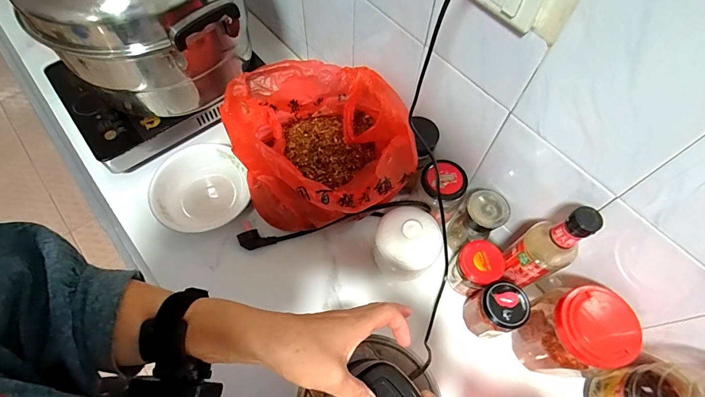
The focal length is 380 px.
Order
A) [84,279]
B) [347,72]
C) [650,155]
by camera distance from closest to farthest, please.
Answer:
[84,279], [650,155], [347,72]

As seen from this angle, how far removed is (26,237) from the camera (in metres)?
0.315

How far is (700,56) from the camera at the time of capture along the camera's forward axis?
288mm

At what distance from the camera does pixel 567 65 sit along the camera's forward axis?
37.3 cm

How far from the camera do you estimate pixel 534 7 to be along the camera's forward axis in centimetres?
35.8

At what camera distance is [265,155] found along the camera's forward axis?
532 millimetres

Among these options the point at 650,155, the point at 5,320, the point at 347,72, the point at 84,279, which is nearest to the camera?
the point at 5,320

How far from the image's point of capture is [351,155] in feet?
2.080

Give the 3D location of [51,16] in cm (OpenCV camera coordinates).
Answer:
(-39.2, -23.6, 49.3)

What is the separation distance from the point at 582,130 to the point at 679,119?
0.301 ft

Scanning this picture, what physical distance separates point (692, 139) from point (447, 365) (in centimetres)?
41.5

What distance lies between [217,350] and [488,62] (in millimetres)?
420

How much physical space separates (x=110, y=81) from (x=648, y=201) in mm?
723

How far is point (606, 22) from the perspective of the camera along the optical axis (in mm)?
323

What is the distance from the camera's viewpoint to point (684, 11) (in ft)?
0.919

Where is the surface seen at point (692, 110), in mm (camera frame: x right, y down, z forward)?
(279, -72, 311)

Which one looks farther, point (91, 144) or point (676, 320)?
point (91, 144)

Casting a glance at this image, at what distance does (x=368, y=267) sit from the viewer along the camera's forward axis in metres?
0.635

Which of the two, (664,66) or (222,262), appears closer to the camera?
(664,66)

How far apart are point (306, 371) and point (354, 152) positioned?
412 millimetres

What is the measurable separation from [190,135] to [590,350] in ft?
2.408

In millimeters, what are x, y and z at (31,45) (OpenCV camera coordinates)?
(-706, -337, 834)

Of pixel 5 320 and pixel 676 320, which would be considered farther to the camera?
pixel 676 320
